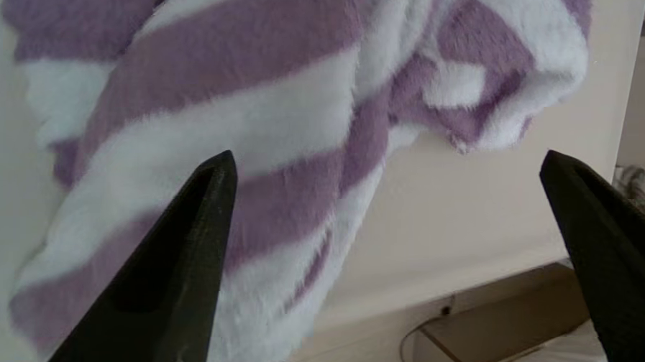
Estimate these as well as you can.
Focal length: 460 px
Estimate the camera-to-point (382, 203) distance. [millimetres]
222 mm
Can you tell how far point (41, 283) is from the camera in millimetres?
164 mm
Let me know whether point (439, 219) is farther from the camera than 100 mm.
yes
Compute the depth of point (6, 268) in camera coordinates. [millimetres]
168 mm
